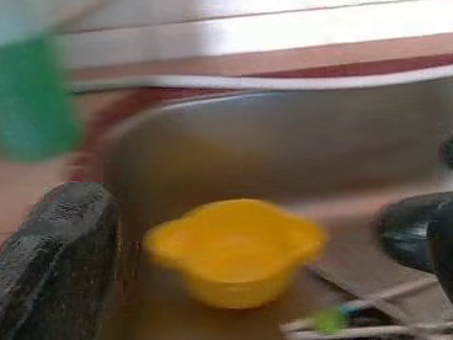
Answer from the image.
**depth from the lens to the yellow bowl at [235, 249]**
That's 43.6 centimeters.

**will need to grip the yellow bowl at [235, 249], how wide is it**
Around 10.9 centimeters across.

